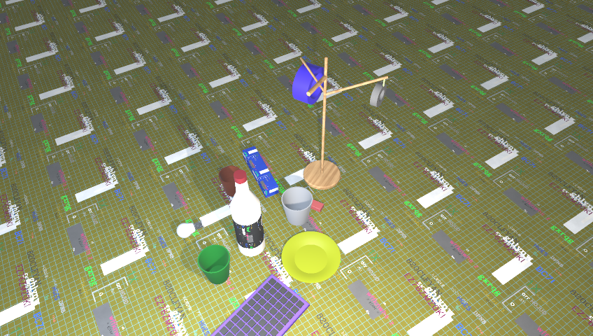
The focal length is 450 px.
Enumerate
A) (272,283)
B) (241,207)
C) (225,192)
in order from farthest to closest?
(225,192) > (272,283) > (241,207)

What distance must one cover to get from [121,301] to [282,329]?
1.404 feet

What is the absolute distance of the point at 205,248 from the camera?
1.159m

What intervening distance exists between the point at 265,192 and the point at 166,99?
0.626 metres

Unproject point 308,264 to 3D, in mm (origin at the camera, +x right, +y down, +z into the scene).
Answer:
(33, 263, 1210)

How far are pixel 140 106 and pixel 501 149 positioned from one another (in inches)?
50.91

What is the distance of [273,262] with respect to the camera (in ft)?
4.009

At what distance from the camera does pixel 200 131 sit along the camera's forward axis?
1.575m

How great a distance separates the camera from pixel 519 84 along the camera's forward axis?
5.653 feet

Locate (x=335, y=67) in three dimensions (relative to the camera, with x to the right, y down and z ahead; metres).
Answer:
(0.158, -0.409, 1.818)

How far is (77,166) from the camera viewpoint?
4.840 feet

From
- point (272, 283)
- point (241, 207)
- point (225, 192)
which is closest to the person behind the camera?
point (241, 207)

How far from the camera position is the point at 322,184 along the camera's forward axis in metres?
1.386

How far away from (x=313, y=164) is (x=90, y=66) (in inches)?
42.55

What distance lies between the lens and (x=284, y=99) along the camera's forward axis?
1689 mm

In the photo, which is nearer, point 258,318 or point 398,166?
point 258,318

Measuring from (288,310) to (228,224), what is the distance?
0.327m

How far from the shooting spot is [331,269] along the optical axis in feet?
3.901

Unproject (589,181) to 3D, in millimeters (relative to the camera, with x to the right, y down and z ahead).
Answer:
(915, 43, 1392)

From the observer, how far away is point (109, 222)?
1321mm

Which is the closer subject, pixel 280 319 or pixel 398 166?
pixel 280 319

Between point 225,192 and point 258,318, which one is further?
point 225,192

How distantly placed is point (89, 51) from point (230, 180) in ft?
3.370
